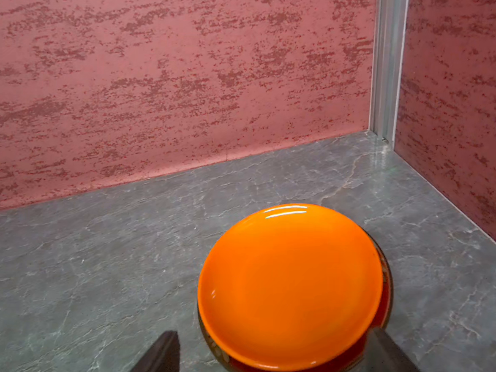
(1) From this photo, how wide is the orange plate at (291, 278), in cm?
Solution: I'd say 14.6 cm.
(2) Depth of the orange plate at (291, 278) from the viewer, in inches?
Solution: 10.0 in from the camera.
